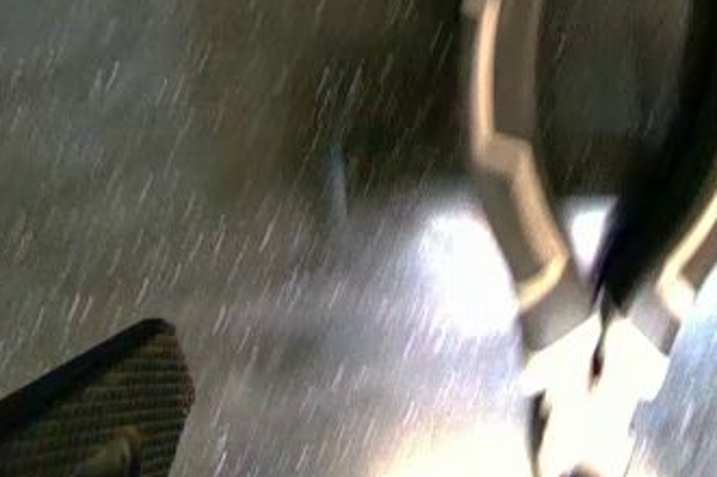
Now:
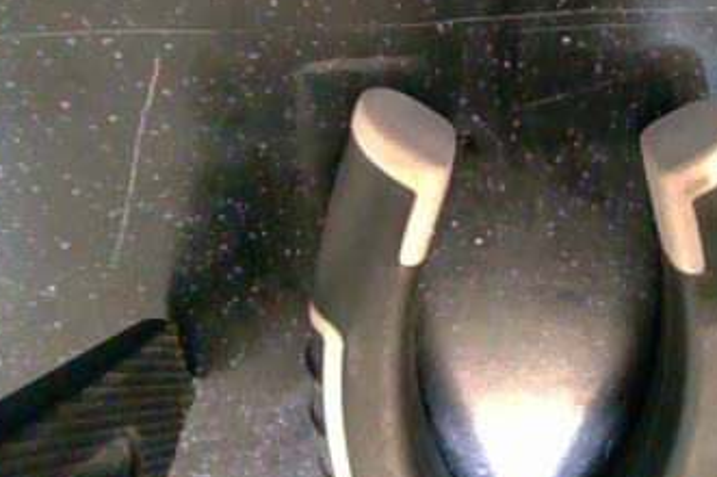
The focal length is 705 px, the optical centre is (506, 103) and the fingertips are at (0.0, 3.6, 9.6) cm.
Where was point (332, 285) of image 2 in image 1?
out of view
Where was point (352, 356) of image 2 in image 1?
[508, 4]
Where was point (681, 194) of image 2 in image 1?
out of view
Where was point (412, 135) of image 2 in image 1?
out of view
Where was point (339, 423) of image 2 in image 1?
[491, 64]
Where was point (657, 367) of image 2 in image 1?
[714, 69]
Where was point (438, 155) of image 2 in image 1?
out of view
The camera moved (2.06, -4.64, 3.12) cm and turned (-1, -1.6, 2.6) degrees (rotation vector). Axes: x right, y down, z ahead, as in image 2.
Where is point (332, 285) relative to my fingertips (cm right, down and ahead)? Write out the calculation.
In image 1: out of view, so can't triangulate
Depth by eye ≈ 8.0 cm
Right of the camera = (x - centre x) · depth / focal length = (332 - 506) · 8.0 / 705 = -2.0 cm
Down from the camera = (y - centre y) · depth / focal length = (285 - 103) · 8.0 / 705 = 2.1 cm
From the fingertips = (right, down, depth) - fingertips = (-2.0, 2.1, 8.0) - (0.0, 3.6, 9.6) = (-2.0, -1.5, -1.6) cm
Would closing now pinch that exact spot? no
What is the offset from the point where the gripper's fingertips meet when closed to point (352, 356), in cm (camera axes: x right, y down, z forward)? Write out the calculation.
In image 1: (508, 4)
Lens distortion: small
Corrected for the turn = (508, 4) rotated by (1, 1.6, -2.6) degrees = (523, -9)
Shift in y = -9 - 356 = -365 px
Pixels from centre = -9 - 103 = -112 px
Depth = (focal length · move down - pixels from centre · move ahead) / shift = (705 · (-4.64) - (-112) · 3.12) / (-365) = (-3271.2 - (-349.44)) / (-365) = -2921.76 / (-365) = 8.0 cm
Right of the camera = (x - centre x) · depth / focal length = (352 - 506) · 8.0 / 705 = -1.7 cm
Down from the camera = (y - centre y) · depth / focal length = (356 - 103) · 8.0 / 705 = 2.9 cm
From the fingertips = (right, down, depth) - fingertips = (-1.7, 2.9, 8.0) - (0.0, 3.6, 9.6) = (-1.7, -0.7, -1.6) cm
Would closing now pinch that exact spot? maybe
